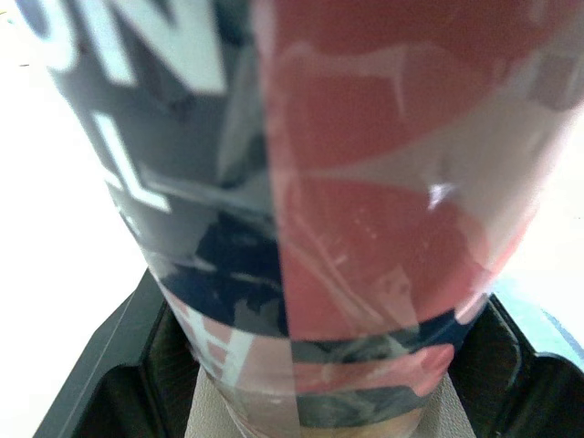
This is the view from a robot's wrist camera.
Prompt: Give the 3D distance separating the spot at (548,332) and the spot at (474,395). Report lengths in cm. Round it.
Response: 2

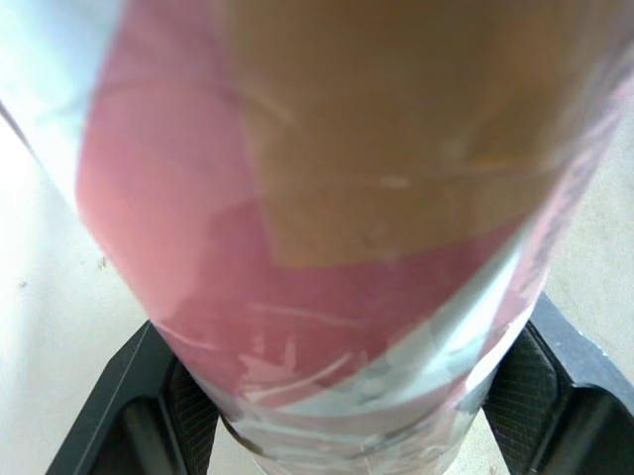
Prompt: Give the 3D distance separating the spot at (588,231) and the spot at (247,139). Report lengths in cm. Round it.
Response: 12

